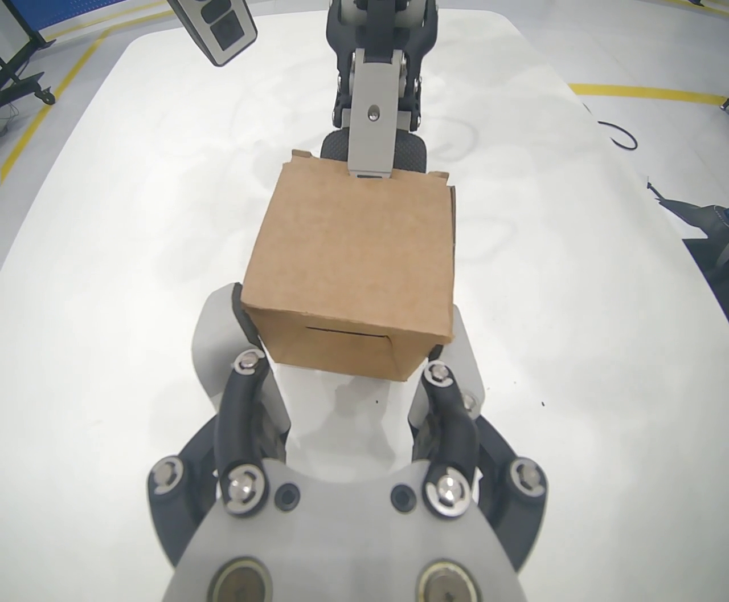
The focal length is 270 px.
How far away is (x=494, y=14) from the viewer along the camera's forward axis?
0.385 m

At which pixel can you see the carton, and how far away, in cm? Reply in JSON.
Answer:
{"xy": [353, 251], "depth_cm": 10.3}

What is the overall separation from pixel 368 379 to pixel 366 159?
0.120 metres

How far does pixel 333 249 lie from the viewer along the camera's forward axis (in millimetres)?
103

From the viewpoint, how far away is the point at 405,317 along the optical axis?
90 millimetres

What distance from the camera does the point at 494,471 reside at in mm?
71

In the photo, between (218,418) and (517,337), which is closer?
(218,418)

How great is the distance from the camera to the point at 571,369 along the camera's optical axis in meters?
0.165

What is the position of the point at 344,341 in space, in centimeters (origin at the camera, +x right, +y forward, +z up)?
(-0.1, 10.9, -1.4)

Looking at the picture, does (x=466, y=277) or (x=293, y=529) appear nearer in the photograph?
(x=293, y=529)

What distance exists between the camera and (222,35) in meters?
0.139

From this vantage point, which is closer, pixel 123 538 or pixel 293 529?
pixel 293 529

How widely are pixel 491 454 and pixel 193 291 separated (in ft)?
0.661

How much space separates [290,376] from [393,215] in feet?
0.371

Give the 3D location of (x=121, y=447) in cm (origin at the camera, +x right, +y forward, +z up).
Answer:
(-13.5, 15.3, -8.4)

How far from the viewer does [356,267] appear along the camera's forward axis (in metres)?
0.099

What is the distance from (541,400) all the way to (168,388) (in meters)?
0.229

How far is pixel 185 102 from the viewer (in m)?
0.295
